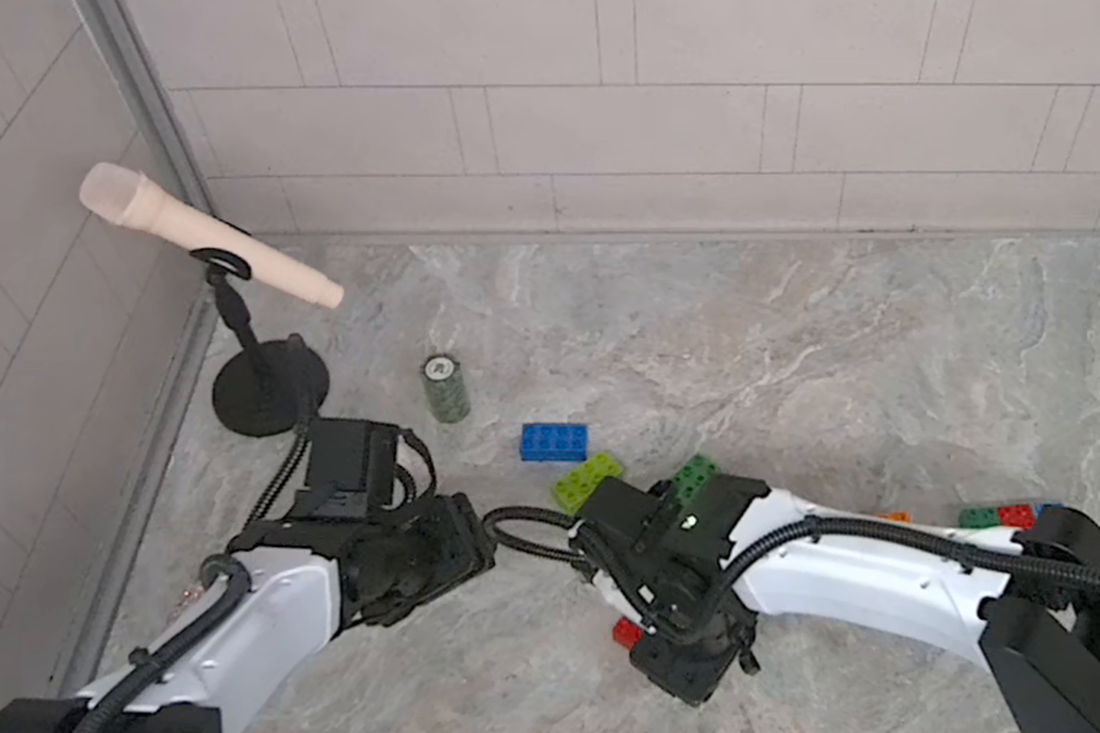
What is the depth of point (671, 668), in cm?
79.1
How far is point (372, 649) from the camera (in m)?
0.901
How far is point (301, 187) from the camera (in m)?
1.196
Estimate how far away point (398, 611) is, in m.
0.809
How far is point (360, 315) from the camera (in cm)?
113.6
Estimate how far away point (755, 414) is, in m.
1.060
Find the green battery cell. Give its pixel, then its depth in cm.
(443, 376), 101.2 cm
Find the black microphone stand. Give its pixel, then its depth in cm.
(270, 389), 105.9 cm
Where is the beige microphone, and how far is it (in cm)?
(116, 189), 84.4 cm
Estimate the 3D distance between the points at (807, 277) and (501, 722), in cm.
56.7
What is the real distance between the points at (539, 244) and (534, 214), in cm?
4.5
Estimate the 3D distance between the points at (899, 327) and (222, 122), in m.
0.747
